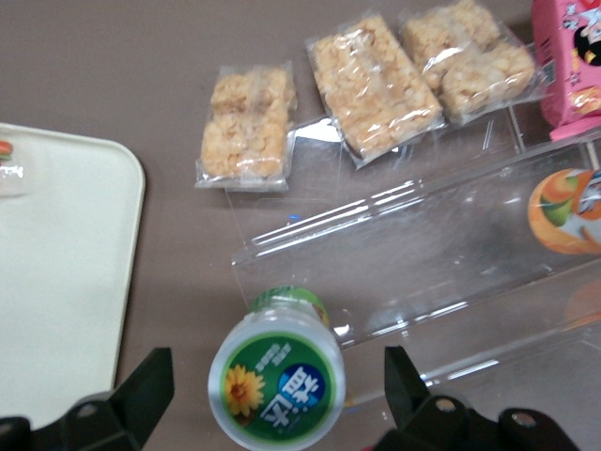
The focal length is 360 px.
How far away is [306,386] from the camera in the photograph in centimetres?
14.1

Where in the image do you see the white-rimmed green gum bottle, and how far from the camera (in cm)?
(280, 381), 14.1 cm

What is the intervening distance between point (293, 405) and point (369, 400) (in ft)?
0.649

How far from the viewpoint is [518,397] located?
31.2 cm

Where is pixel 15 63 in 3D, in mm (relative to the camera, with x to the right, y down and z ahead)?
(-252, -142, 313)

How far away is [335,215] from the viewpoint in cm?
31.1

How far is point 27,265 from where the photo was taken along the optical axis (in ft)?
1.020

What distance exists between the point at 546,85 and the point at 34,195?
41.6 cm

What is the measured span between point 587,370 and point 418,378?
0.987 ft

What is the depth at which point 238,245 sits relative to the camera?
31.2 centimetres

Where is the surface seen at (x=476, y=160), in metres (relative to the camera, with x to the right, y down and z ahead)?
(0.147, -0.056, 0.308)

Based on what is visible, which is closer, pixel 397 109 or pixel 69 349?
pixel 397 109

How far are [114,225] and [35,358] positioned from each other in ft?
0.443

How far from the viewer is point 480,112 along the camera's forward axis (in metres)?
0.257

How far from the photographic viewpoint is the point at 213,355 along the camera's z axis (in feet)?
1.025

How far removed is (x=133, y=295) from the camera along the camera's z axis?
313 mm

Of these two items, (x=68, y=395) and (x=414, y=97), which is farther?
(x=68, y=395)

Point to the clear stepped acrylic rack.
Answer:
(422, 253)
